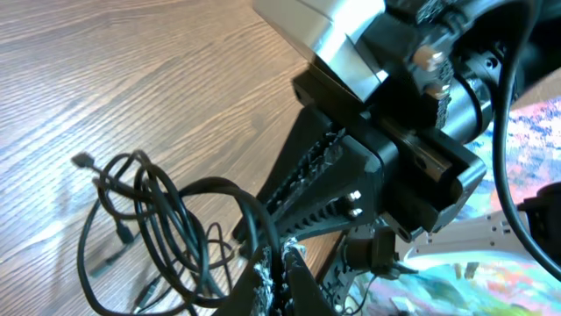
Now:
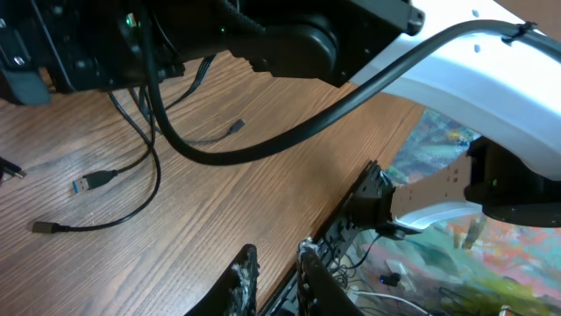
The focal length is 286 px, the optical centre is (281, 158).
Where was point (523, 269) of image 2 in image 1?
[529, 294]
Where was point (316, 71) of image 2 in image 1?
moved
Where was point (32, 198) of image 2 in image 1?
[28, 278]
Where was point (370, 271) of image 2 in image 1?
[377, 311]
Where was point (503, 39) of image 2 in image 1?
moved
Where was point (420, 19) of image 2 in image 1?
moved
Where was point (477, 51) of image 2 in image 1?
moved
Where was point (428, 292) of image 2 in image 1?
out of view
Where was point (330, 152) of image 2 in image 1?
hidden
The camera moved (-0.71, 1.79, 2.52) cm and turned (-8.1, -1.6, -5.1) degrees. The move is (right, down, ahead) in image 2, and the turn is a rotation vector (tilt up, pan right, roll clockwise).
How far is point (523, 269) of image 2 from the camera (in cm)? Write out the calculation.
In image 1: (529, 294)
Lens distortion: small
Without the rotation = (529, 294) rotated by (8.1, 1.6, 5.1) degrees = (517, 270)
Parallax in x = 517 - 523 = -6 px, too small to triangulate
Depth ~ 112.0 cm
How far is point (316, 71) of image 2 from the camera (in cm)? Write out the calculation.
In image 1: it moved, so can't triangulate
Depth ~ 14.7 cm
